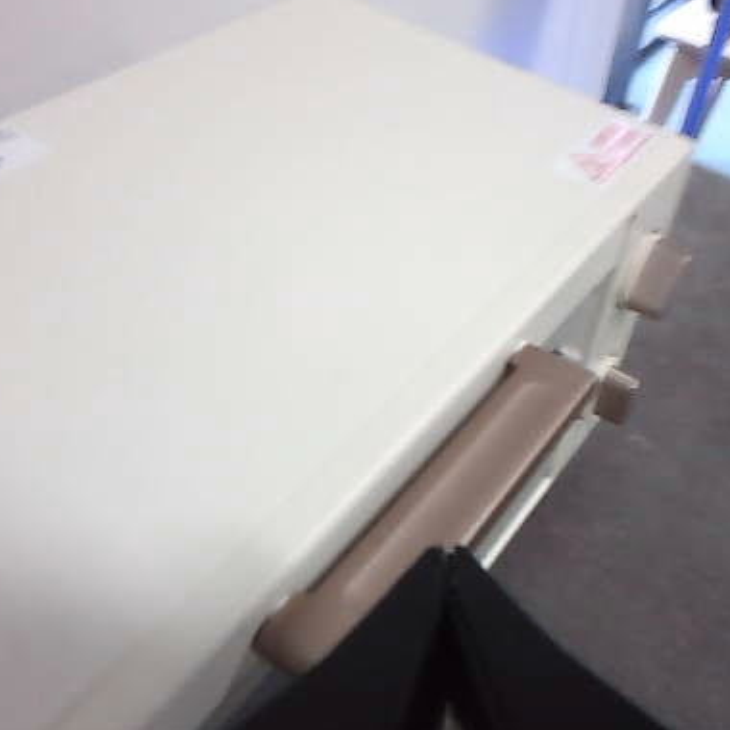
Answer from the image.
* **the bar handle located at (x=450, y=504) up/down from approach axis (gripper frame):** 0.038 m down
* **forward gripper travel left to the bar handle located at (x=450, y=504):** 0.106 m
